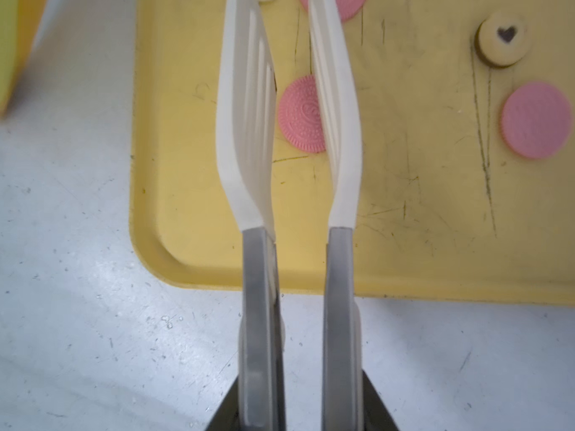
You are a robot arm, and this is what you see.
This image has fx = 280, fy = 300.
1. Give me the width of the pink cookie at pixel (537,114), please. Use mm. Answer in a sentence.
The real width of the pink cookie at pixel (537,114) is roughly 44 millimetres.
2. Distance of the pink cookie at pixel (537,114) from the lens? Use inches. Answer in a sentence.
From the viewpoint of this photo, the pink cookie at pixel (537,114) is 6.8 inches away.
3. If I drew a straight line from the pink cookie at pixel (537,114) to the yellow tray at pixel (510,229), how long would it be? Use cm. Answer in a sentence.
The distance of the pink cookie at pixel (537,114) from the yellow tray at pixel (510,229) is about 6.7 centimetres.
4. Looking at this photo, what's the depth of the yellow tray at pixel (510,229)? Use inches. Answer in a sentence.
Along the camera's viewing axis, the yellow tray at pixel (510,229) is 7.0 inches out.
